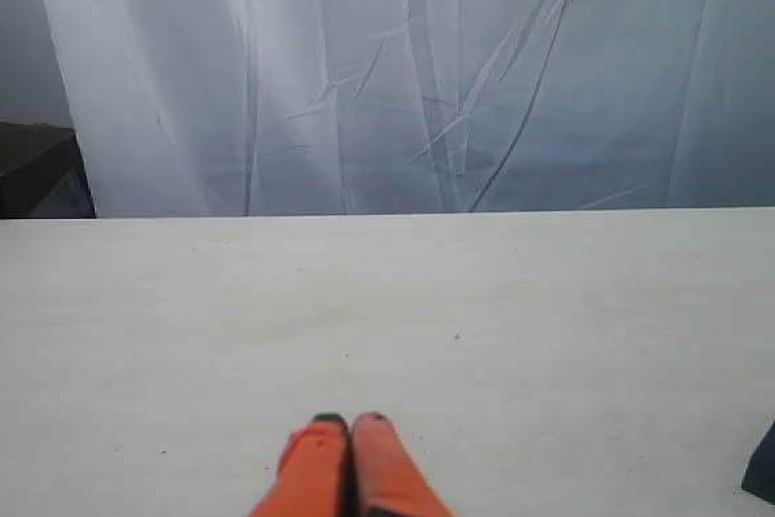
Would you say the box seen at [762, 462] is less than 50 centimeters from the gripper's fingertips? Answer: yep
